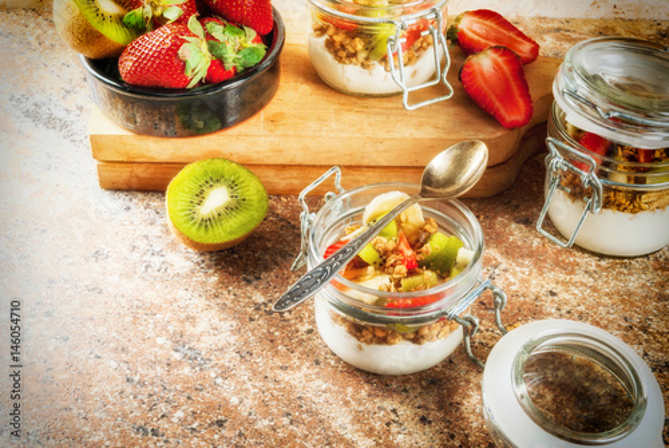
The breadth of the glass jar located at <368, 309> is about 90 millimeters.
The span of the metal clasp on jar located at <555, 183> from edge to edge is 27 millimeters.
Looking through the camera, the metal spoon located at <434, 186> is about 524 millimeters away.
